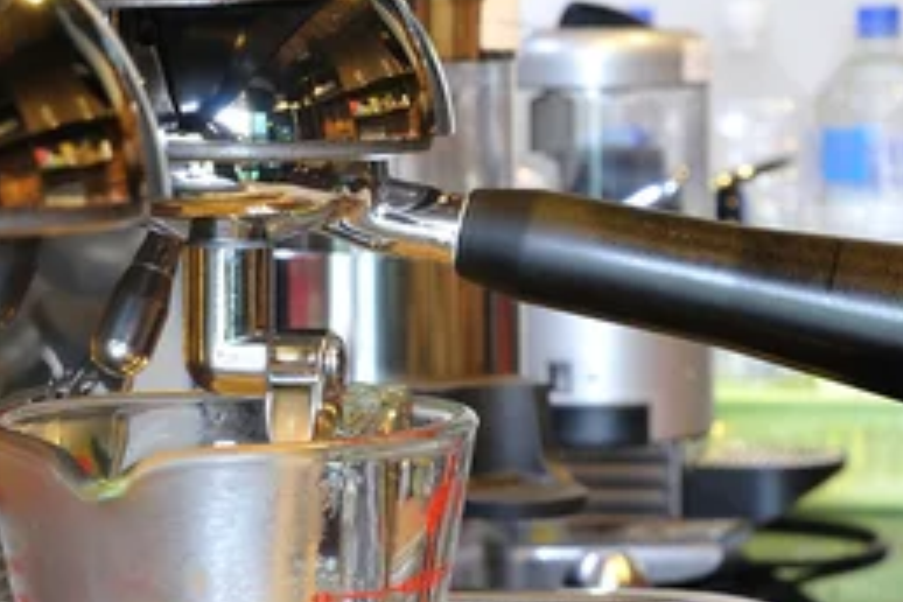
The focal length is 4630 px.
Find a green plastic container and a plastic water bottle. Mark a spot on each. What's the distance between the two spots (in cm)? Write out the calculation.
Green plastic container: at (855, 432), depth ≈ 284.9 cm
Plastic water bottle: at (883, 141), depth ≈ 291.2 cm
Difference in the image plane ≈ 18.4 cm
Depth difference = 291.2 - 284.9 = 6.3 cm
Straight-line distance = √(difference in the image plane² + depth difference²) = √(18.4² + 6.3²) = 19.4 cm
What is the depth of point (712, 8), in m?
3.021
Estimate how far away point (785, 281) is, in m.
1.595
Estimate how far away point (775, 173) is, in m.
2.974
